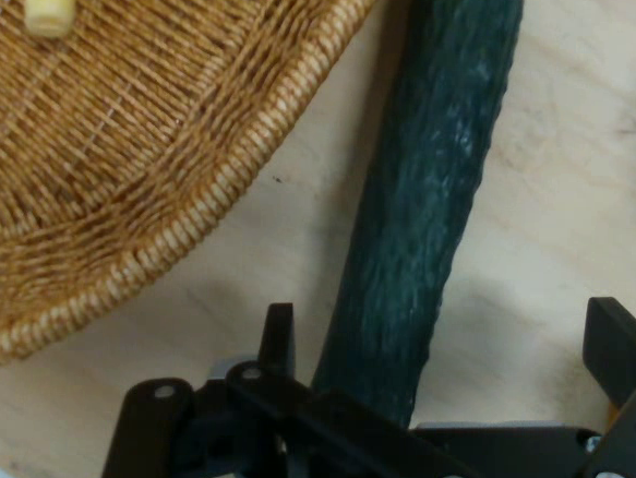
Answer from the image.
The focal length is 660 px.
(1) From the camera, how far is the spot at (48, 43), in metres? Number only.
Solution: 0.251
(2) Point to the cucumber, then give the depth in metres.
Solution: (434, 202), 0.207 m
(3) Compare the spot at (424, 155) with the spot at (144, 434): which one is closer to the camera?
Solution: spot at (144, 434)
